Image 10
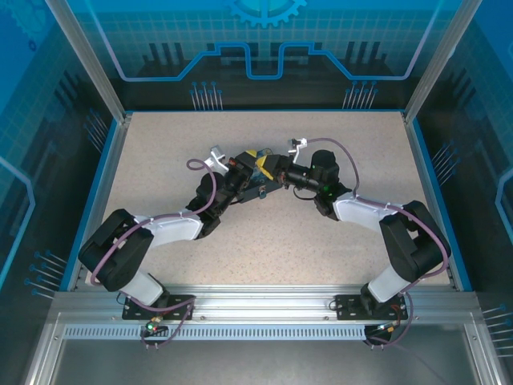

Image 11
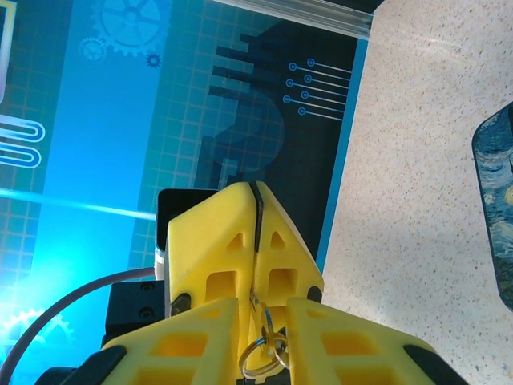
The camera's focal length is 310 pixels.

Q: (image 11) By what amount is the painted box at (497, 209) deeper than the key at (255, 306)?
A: 97 millimeters.
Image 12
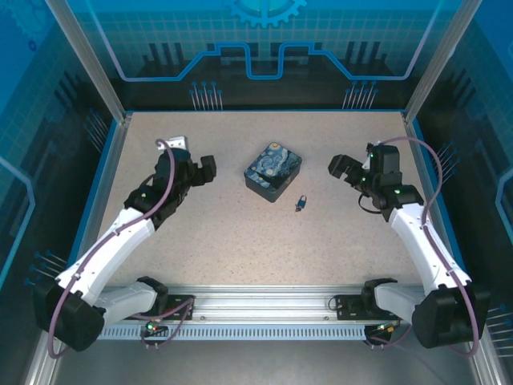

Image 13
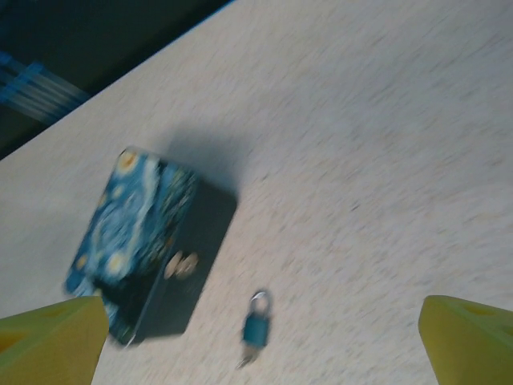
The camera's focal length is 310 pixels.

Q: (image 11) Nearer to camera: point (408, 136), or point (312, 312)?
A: Point (312, 312).
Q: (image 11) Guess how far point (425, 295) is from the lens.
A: 347 millimeters.
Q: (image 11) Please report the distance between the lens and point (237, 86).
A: 681 millimeters.
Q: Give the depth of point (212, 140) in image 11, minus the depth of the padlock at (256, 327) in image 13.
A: 388 millimeters.
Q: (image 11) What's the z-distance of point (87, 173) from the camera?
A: 650 millimeters.
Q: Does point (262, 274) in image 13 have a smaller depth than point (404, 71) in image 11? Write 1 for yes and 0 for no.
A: 1
